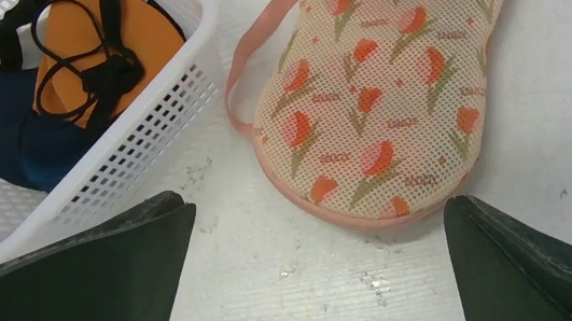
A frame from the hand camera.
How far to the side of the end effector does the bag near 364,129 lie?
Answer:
right: 3.3 cm
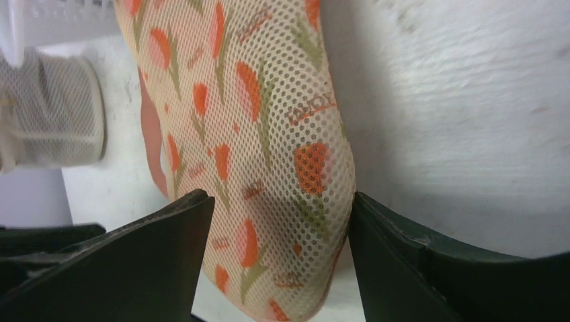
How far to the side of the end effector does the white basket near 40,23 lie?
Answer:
left: 17.5 cm
